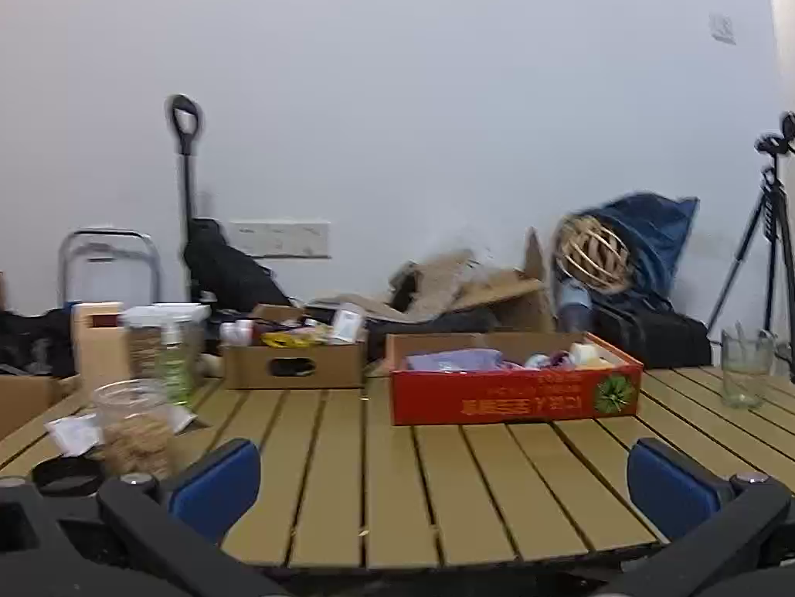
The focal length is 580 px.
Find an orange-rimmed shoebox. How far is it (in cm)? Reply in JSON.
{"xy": [500, 394], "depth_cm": 70.2}
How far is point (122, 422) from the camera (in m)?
0.488
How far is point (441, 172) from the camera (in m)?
1.447
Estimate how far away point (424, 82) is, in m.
1.409
